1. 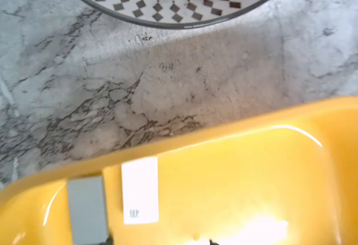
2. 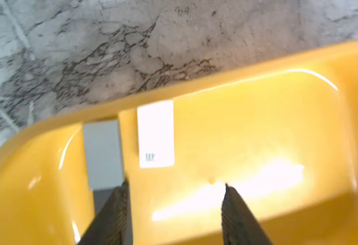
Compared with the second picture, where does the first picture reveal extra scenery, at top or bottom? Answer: top
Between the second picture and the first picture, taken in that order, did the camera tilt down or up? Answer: up
